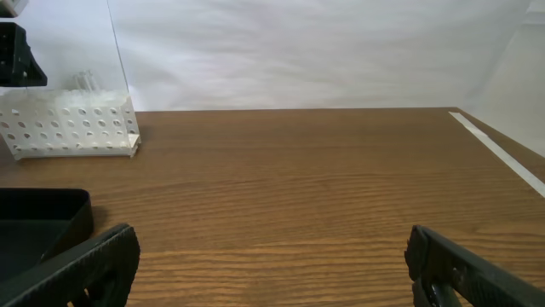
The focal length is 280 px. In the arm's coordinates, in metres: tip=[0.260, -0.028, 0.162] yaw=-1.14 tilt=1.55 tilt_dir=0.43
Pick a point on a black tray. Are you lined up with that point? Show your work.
Black tray: at (46, 216)
Spot straight below the gripper: below the image
Error right in the image ≈ -0.263 m
Error up in the image ≈ 0.170 m
Image right, in the arm's axes = (cos(yaw), sin(yaw)) = (cos(-1.14), sin(-1.14)) = (0.418, -0.909)
Image up, in the arm's axes = (-sin(yaw), cos(yaw)) = (0.909, 0.418)
Move = error right × image right + error up × image up = -0.263 × (0.418, -0.909) + 0.170 × (0.909, 0.418) = (0.045, 0.310) m
New position = tip + move = (0.260, -0.028) + (0.045, 0.310) = (0.305, 0.282) m
Distance to move = √(0.045² + 0.310²) = 0.313 m
Lined up (within 0.02 m)? 0.313 ≥ 0.02, so no
